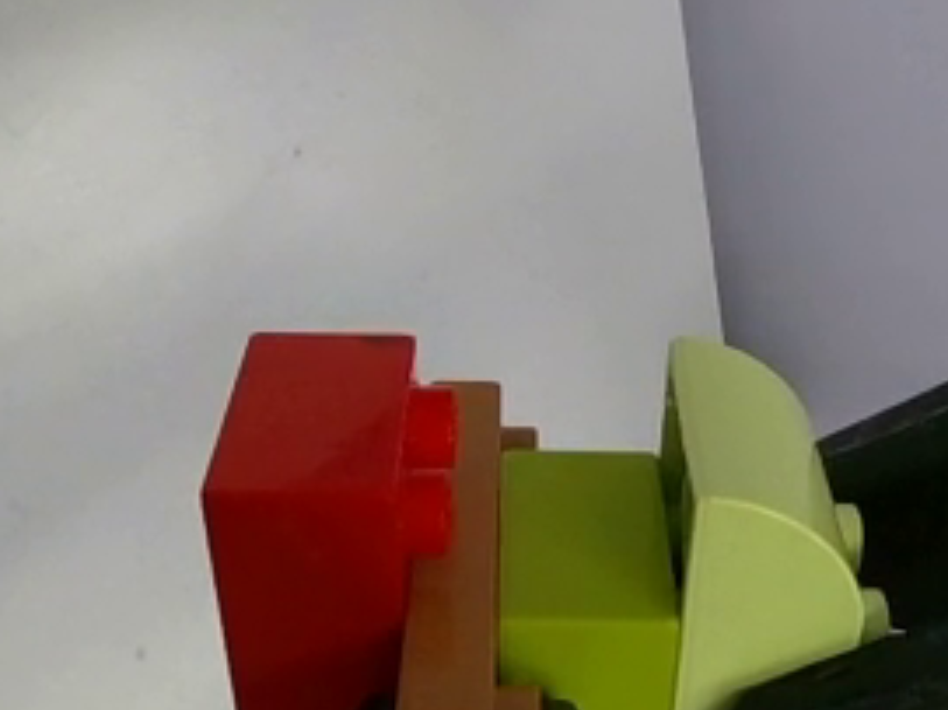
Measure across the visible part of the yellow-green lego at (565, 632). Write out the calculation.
Real size ≈ 1.8 cm
Opposite edges: (502, 631), (677, 635)
Size in pixels = √((677 − 502)² + (635 − 631)²) = 175 px
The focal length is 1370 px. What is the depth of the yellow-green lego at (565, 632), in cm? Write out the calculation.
Distance = focal length × real size / size in pixels = 1370 × 1.8 / 175 = 14.1 cm
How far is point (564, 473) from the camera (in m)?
0.159
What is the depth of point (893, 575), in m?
0.178
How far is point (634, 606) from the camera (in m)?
0.142
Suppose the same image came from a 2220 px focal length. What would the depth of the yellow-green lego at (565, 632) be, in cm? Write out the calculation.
Distance = focal length × real size / size in pixels = 2220 × 1.8 / 175 = 22.8 cm
